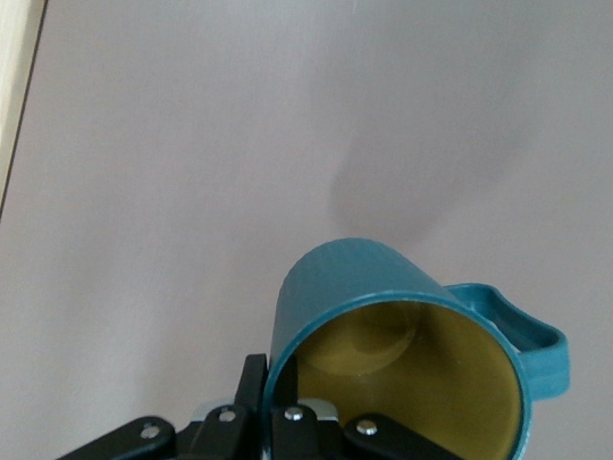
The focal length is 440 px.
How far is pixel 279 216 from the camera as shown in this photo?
0.31 meters

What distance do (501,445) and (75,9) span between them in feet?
1.08

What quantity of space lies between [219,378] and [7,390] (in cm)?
16.5

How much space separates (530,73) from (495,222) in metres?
0.10

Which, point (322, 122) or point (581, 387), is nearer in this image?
point (322, 122)

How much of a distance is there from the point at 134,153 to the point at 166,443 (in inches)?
9.12

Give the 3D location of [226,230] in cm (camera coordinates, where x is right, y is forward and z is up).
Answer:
(-5.7, 31.0, 0.0)

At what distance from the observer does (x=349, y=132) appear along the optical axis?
0.30m

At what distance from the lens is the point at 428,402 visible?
0.18 metres

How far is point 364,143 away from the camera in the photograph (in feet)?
0.98

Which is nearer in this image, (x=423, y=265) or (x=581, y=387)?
(x=423, y=265)

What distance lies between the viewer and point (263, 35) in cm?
28.1

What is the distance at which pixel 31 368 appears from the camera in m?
0.33

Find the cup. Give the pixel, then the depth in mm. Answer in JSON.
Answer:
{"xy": [399, 366], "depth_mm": 209}

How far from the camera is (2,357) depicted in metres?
0.33

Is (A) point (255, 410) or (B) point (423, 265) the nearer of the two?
(A) point (255, 410)

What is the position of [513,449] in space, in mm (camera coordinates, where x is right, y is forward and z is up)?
(64, 138, -68)

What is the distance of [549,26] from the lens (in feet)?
0.92
